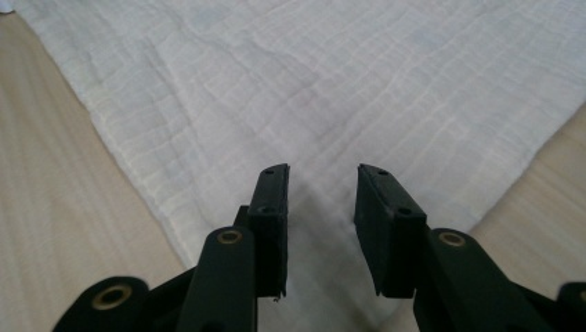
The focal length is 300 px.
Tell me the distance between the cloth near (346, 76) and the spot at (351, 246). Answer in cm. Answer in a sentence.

The distance separating the cloth near (346, 76) and the spot at (351, 246) is roughly 8.2 cm.

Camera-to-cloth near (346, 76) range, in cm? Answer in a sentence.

Looking through the camera, the cloth near (346, 76) is about 14.6 cm away.

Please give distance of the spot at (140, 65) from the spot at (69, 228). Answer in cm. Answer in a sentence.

A straight line from the spot at (140, 65) to the spot at (69, 228) would be 8.5 cm long.

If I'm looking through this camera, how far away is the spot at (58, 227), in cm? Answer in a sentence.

The distance from the camera to the spot at (58, 227) comes out to 11.4 cm.

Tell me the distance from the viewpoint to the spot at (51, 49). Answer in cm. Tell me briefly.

The spot at (51, 49) is at a depth of 16.1 cm.

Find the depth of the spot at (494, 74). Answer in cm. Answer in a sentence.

In this image, the depth of the spot at (494, 74) is roughly 14.4 cm.

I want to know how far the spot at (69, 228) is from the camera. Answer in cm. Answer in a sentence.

The distance from the camera to the spot at (69, 228) is 11.3 cm.

